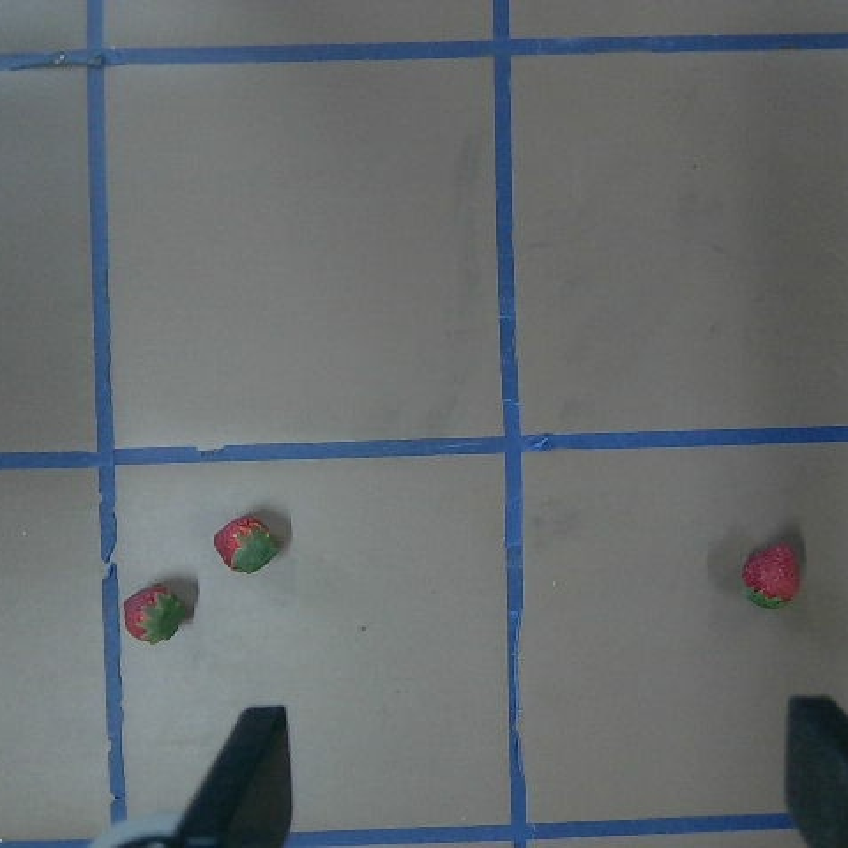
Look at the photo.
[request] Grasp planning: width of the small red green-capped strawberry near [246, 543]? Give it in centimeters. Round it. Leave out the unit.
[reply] 3
